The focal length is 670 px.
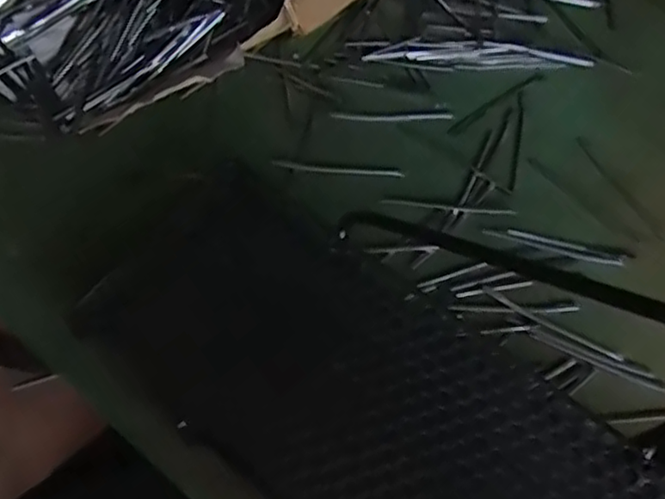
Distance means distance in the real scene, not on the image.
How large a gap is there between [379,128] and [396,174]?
1.81 inches

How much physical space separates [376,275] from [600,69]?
275mm

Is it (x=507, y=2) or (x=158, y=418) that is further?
(x=507, y=2)

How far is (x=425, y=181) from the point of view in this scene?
524 mm

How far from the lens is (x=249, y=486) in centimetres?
44.8

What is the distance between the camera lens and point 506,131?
54.1 cm

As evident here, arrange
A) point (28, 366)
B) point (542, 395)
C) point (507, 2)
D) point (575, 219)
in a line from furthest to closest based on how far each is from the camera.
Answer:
point (28, 366) > point (507, 2) > point (575, 219) > point (542, 395)

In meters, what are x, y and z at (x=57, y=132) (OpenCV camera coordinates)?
(-0.218, -0.092, 0.527)

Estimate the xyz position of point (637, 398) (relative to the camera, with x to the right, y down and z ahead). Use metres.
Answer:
(0.202, 0.099, 0.442)

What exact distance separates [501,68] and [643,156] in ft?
0.455

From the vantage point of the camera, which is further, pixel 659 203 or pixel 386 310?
pixel 659 203

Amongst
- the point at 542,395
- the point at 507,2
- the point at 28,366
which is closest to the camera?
the point at 542,395

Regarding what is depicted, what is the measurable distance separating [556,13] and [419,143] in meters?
0.196

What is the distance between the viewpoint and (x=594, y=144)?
54.6cm

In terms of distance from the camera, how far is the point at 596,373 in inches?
17.85

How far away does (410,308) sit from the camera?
1.573 ft

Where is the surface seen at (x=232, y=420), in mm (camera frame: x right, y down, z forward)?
(-70, 119, 465)

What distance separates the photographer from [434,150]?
21.22 inches

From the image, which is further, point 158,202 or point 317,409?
point 158,202

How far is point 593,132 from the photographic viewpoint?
54.9 centimetres

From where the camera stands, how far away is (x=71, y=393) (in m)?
1.046

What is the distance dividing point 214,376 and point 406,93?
280 millimetres

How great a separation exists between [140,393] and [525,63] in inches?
16.24
